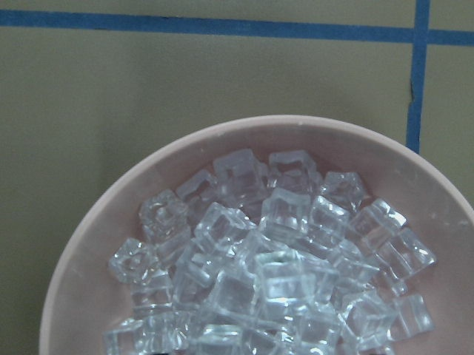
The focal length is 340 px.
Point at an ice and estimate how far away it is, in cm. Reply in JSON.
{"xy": [293, 173], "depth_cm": 18.5}
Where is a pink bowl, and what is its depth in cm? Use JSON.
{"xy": [86, 299], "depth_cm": 16.1}
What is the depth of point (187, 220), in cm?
18.7
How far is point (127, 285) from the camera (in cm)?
18.8
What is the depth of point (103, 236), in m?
0.15
